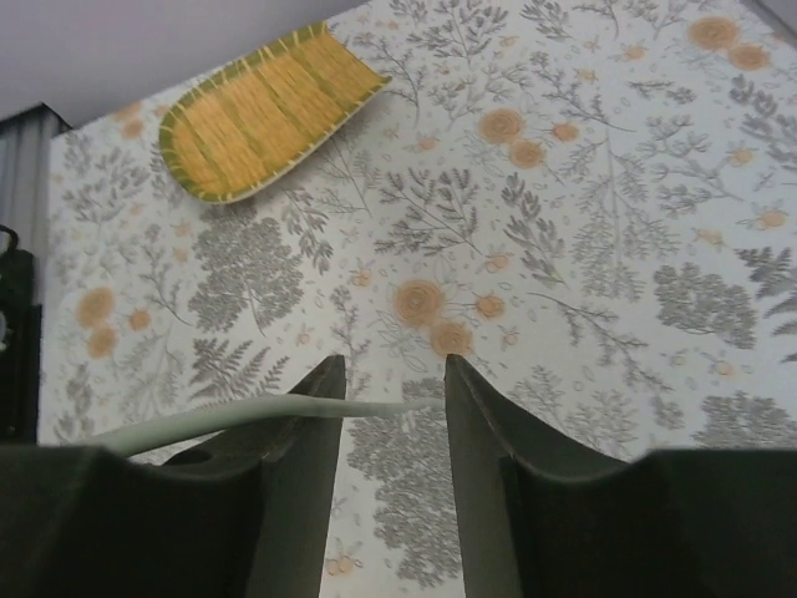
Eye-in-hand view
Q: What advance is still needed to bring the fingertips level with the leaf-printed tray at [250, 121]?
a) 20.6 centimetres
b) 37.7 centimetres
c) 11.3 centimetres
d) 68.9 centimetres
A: b)
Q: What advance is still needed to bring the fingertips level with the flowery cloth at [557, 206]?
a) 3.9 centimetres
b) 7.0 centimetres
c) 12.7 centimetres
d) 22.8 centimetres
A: d)
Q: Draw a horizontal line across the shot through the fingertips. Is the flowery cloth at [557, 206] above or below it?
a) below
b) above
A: b)
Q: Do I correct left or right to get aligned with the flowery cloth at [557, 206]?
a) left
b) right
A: b)
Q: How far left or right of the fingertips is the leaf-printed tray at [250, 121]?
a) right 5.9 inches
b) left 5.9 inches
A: b)
